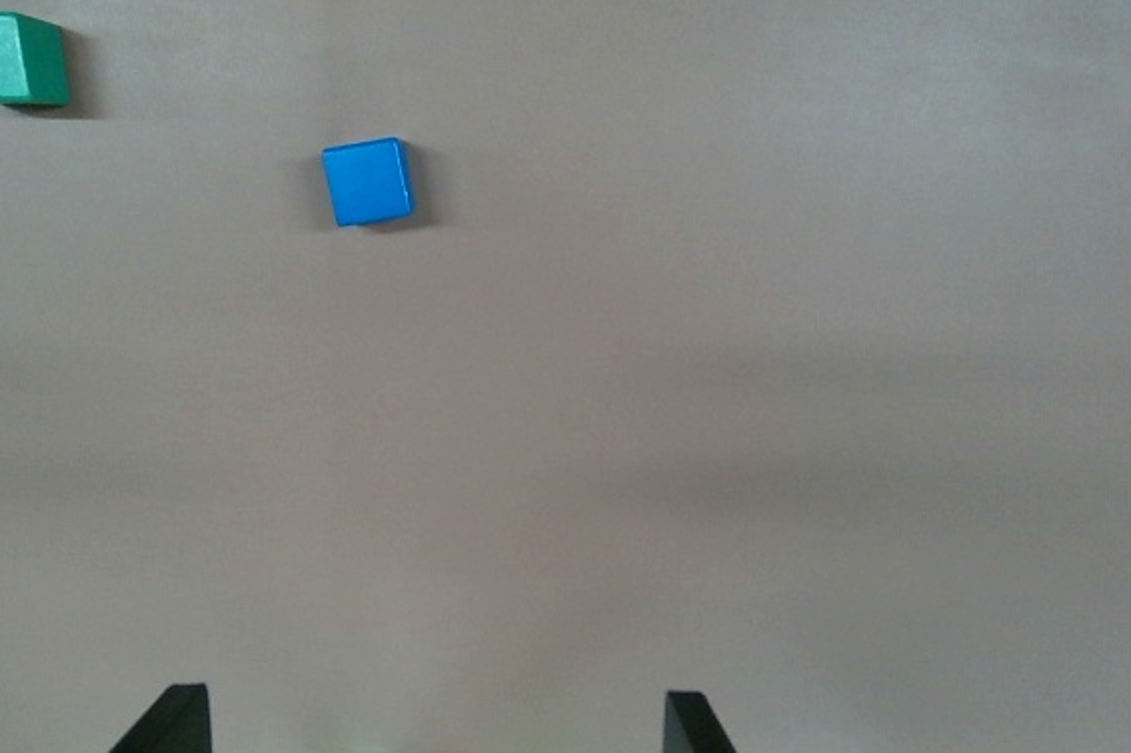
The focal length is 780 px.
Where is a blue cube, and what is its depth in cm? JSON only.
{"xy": [368, 182], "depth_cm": 50.1}
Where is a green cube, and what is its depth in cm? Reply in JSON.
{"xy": [4, 58], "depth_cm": 46.9}
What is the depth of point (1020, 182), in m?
0.554
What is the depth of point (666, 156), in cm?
54.4
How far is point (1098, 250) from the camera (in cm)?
57.1
